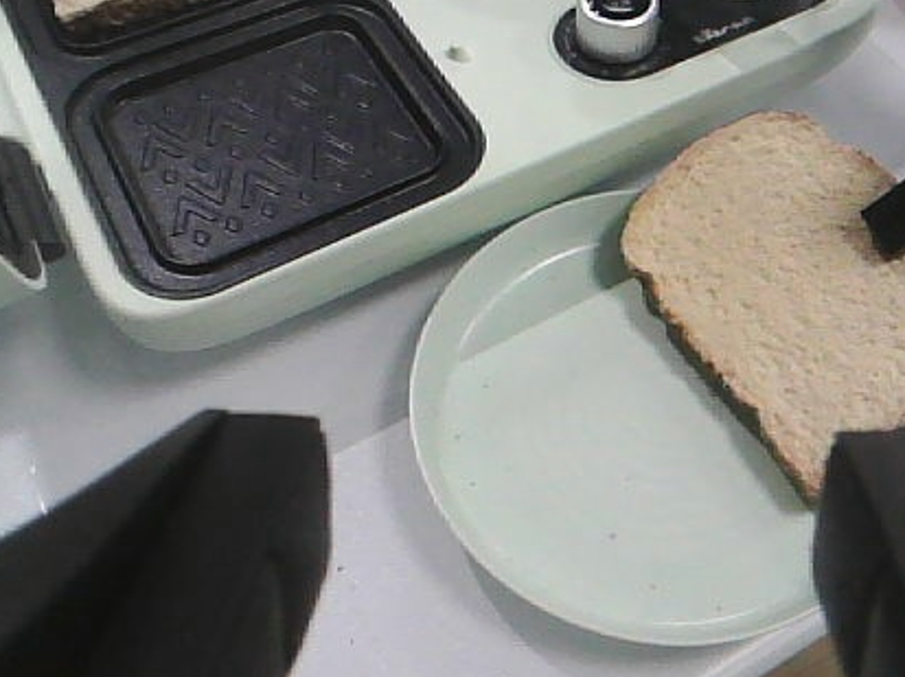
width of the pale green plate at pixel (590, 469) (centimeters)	10.9
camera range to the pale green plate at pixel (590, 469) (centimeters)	38.4
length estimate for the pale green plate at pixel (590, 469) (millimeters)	165
